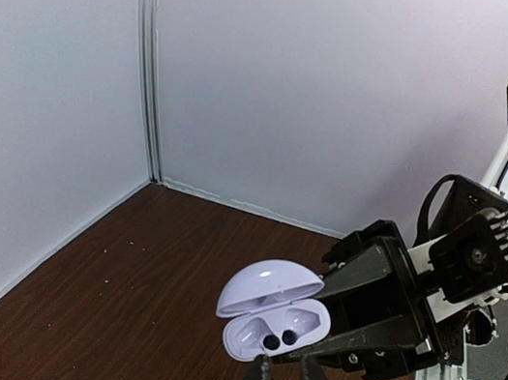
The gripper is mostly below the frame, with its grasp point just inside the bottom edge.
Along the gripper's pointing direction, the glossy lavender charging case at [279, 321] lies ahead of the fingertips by 0.037 metres.
